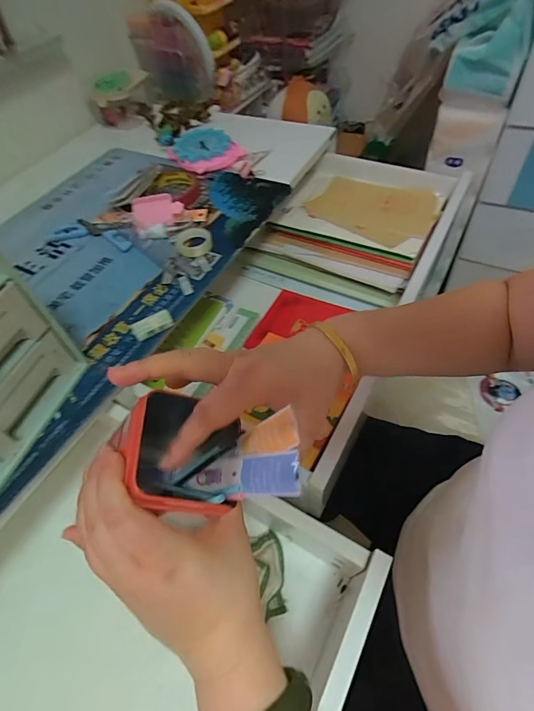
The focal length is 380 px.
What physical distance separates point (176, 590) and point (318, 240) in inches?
20.87

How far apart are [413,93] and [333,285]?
651 mm

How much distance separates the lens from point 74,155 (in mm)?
718

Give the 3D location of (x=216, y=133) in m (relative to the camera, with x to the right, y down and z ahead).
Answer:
(-0.089, -0.393, 0.676)

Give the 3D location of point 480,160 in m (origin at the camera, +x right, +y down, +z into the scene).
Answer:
(0.461, -0.422, 0.827)

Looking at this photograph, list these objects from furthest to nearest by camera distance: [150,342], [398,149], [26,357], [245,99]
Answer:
[398,149], [245,99], [150,342], [26,357]

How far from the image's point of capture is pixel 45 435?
1.229ft

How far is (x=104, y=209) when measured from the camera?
0.593 metres

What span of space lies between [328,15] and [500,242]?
2.326 ft

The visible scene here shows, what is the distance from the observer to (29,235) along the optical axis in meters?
0.577

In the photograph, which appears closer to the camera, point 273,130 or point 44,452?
point 44,452

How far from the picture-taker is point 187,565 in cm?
21.5

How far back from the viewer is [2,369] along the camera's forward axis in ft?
1.127

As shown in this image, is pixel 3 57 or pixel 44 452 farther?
pixel 3 57

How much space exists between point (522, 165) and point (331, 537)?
2.801 feet

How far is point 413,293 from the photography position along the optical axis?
0.503 m

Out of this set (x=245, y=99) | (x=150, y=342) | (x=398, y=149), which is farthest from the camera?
(x=398, y=149)

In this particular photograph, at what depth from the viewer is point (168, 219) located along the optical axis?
0.560 metres

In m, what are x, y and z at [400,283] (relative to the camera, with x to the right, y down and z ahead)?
(0.201, -0.109, 0.577)

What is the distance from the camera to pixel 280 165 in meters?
0.802

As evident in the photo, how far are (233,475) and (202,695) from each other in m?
0.124

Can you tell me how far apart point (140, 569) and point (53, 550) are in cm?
31.7

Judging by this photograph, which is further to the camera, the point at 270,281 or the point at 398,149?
the point at 398,149
